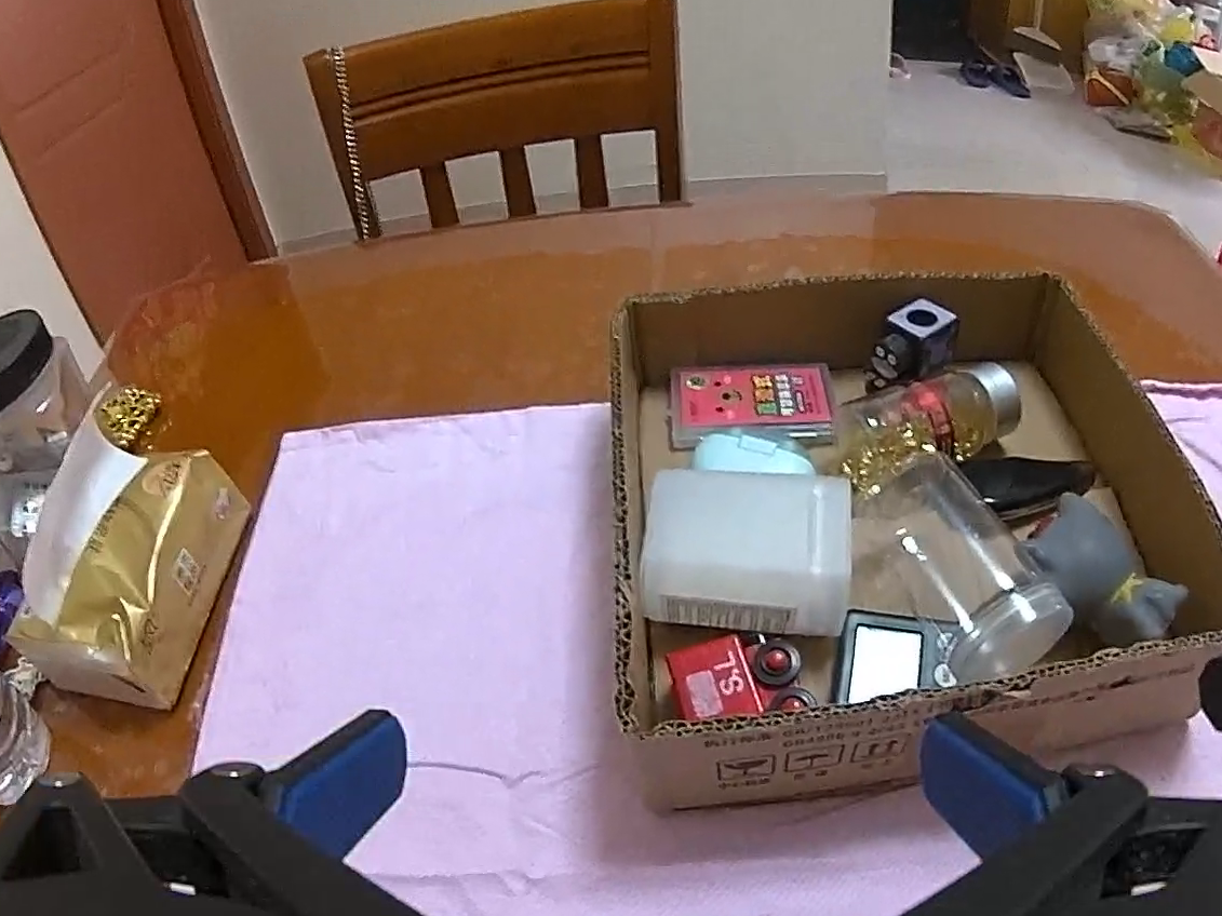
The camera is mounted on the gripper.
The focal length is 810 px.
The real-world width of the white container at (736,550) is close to 8.1 cm.
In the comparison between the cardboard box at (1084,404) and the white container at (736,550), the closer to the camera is the white container.
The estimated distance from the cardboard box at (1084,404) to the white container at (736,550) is 22.7 cm.
